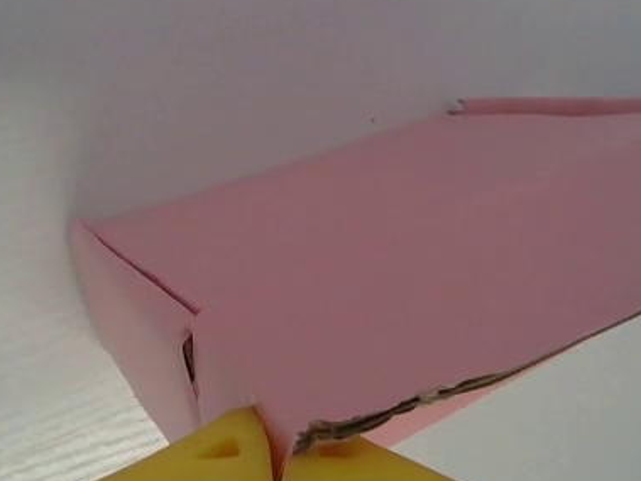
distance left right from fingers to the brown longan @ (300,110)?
brown longan not visible

sideways offset the pink card @ (465,239) vs gripper
right by 1.3 inches

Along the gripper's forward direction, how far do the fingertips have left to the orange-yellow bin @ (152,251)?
not in view

